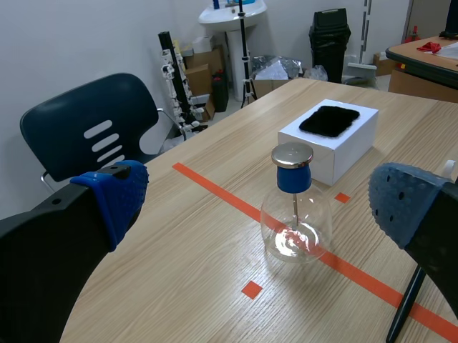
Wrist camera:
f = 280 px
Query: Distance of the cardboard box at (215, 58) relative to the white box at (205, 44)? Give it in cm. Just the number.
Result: 15.5
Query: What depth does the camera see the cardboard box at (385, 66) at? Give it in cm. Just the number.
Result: 260.1
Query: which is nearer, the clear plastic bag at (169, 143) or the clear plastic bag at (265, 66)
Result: clear plastic bag at (169, 143)
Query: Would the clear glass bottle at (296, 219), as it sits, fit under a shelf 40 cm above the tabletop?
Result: yes
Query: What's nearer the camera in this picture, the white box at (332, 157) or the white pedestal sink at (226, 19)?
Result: white box
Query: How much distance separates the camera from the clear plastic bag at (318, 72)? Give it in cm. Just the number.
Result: 237.9
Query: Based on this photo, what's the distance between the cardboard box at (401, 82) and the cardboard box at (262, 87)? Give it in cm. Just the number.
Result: 143.2
